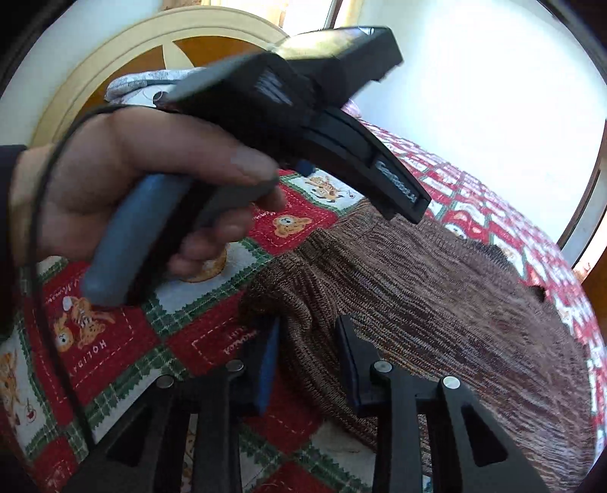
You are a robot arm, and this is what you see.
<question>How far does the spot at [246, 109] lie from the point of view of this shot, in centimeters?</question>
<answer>6.3 cm</answer>
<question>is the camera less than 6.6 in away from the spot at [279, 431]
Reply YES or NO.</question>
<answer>YES</answer>
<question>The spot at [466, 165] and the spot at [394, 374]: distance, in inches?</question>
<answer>85.1 in</answer>
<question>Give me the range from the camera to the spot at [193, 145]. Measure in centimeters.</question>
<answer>6.1 cm</answer>
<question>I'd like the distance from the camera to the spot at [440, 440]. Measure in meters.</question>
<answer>0.045 m</answer>
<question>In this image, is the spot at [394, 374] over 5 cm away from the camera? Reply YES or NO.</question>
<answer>YES</answer>
